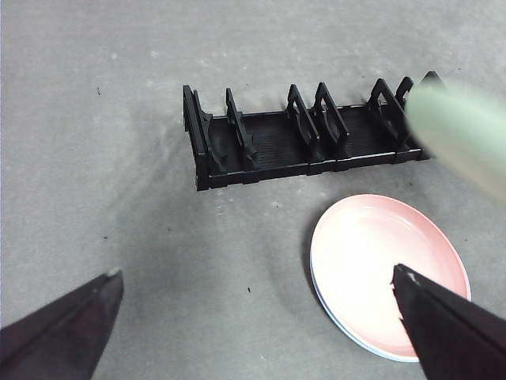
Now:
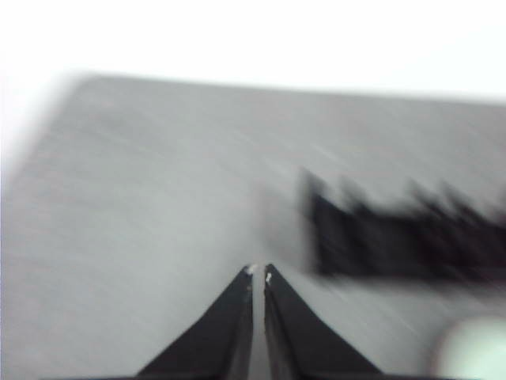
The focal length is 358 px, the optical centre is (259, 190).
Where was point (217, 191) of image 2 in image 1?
[86, 119]
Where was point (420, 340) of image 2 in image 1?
[302, 223]
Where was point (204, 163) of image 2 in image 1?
[64, 90]
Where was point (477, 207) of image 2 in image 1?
[345, 97]
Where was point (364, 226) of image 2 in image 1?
[246, 132]
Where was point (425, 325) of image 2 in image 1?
[306, 210]
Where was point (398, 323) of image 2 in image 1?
[283, 213]
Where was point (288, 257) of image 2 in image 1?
[176, 175]
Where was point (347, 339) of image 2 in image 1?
[240, 236]
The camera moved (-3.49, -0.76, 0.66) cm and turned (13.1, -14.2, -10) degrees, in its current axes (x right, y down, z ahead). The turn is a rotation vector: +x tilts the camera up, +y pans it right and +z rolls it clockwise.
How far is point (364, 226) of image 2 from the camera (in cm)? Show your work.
Same point in image 1: (246, 132)
Lens distortion: small
Corrected for the turn = (246, 132) rotated by (-13.1, 14.2, 10) degrees = (339, 220)
Parallax in x = 339 - 364 = -25 px
Pixels from centre = 339 - 259 = 80 px
Depth = (focal length · move right - pixels from centre · move ahead) / parallax = (358 · (-3.49) - 80 · 0.66) / (-25) = (-1249.42 - 52.8) / (-25) = -1302.22 / (-25) = 52.1 cm
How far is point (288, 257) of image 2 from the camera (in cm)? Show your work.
Same point in image 1: (176, 175)
Lens distortion: small
Corrected for the turn = (176, 175) rotated by (-13.1, 14.2, 10) degrees = (262, 251)
Parallax in x = 262 - 288 = -26 px
Pixels from centre = 262 - 259 = 3 px
Depth = (focal length · move right - pixels from centre · move ahead) / parallax = (358 · (-3.49) - 3 · 0.66) / (-26) = (-1249.42 - 1.98) / (-26) = -1251.4 / (-26) = 48.1 cm
